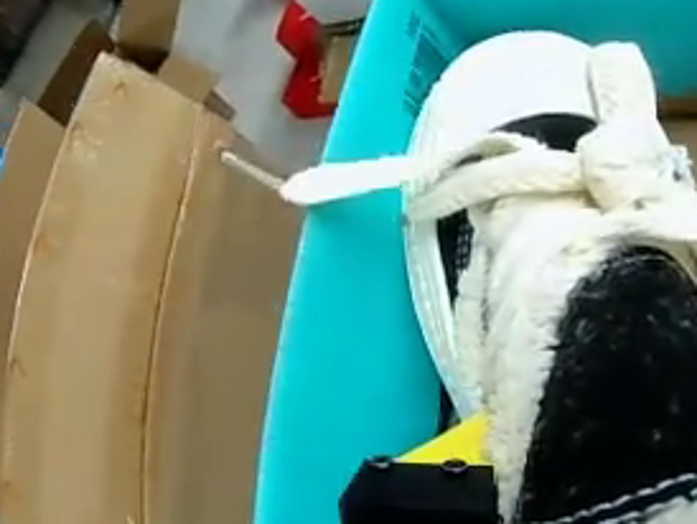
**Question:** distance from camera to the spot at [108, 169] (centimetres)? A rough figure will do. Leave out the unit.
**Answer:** 45

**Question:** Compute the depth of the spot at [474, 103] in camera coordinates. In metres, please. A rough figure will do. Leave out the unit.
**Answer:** 0.14

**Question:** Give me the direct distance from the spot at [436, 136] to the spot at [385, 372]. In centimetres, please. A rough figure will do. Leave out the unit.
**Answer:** 8

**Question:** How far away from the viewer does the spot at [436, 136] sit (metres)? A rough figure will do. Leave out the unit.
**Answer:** 0.14

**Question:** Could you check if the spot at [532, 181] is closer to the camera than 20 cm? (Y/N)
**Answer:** Y.

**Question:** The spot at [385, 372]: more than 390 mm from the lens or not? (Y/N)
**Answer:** N.

